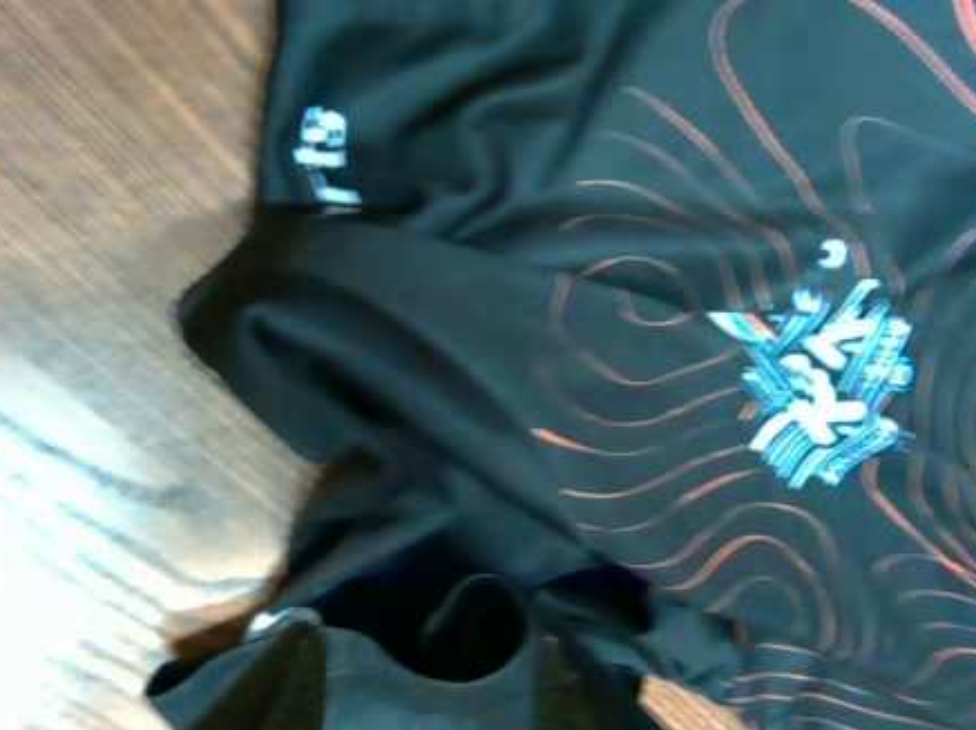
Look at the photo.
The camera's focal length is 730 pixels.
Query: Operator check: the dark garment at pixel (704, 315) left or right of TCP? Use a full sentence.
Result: Horizontally, the dark garment at pixel (704, 315) is offset from the gripper to the right.
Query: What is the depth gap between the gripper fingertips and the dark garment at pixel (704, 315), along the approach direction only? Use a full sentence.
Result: The forward offset of the dark garment at pixel (704, 315) from the gripper's fingertips along the gripper's pointing direction is 0.110 m.
